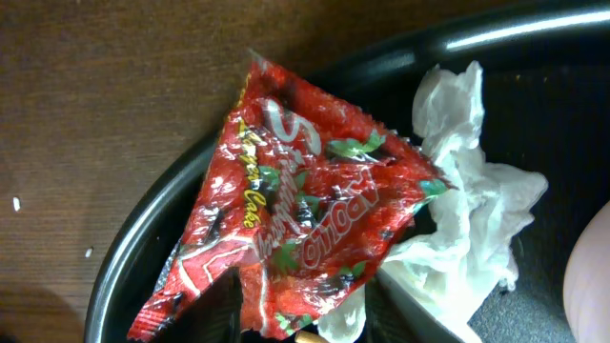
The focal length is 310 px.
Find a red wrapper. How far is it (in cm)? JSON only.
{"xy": [318, 186], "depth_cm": 7.9}
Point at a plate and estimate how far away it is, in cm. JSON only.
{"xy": [537, 43], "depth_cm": 7.5}
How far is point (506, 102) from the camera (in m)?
0.10
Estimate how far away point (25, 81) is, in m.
0.12
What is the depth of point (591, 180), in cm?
9.9
